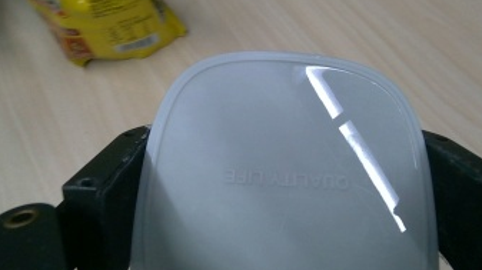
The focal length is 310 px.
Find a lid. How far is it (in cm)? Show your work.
Pixel: (285, 205)
Edges: (143, 170), (428, 170)
Apparent size = 428 - 143 = 285 px
True size ≈ 7.5 cm
Distance from the camera = focal length * true size / apparent size = 310 * 7.5 / 285 = 8.2 cm
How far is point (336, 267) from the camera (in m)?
0.075
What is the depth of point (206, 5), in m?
0.286
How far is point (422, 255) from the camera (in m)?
0.076
